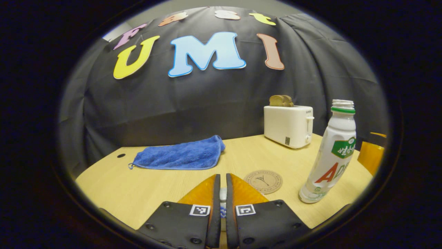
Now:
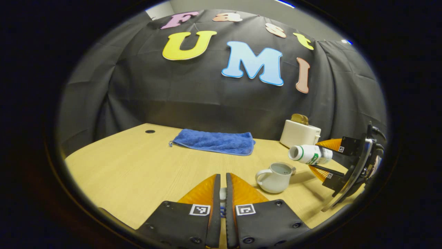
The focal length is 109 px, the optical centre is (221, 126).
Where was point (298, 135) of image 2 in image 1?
[284, 121]
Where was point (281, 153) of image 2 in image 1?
[267, 150]
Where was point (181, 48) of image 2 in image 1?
[127, 64]
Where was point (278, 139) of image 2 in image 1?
[262, 133]
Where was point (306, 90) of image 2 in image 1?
[280, 66]
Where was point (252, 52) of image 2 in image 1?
[199, 41]
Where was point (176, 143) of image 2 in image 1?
[135, 164]
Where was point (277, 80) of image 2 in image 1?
[236, 62]
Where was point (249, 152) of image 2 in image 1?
[213, 163]
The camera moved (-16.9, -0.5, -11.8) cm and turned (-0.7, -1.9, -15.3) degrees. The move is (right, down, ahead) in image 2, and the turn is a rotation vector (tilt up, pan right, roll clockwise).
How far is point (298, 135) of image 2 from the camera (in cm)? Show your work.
Match in image 1: (284, 121)
Lens distortion: too large to triangulate
Depth by eye ~ 49.4 cm
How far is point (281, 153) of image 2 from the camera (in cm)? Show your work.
Match in image 1: (267, 150)
Lens distortion: too large to triangulate
Depth by eye ~ 48.7 cm
